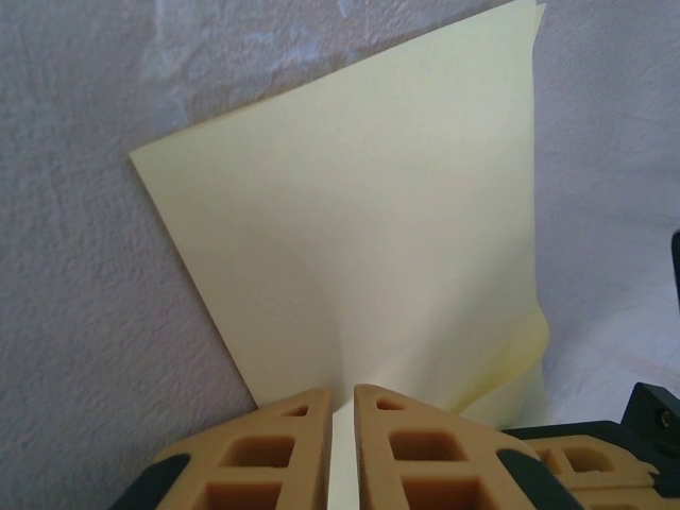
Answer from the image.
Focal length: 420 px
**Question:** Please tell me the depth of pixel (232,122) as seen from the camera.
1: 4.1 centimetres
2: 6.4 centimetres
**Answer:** 2: 6.4 centimetres

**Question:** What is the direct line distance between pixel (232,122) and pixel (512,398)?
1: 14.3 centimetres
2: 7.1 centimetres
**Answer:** 1: 14.3 centimetres

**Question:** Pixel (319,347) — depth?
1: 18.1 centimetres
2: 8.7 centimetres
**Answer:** 2: 8.7 centimetres

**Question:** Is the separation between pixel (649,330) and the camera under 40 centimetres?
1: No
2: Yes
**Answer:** 2: Yes

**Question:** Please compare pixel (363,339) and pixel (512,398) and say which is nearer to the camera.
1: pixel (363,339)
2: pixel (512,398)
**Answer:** 1: pixel (363,339)

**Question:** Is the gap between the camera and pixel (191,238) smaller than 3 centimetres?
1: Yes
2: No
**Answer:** 2: No

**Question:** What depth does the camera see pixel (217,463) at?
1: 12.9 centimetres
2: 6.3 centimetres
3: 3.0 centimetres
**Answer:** 2: 6.3 centimetres

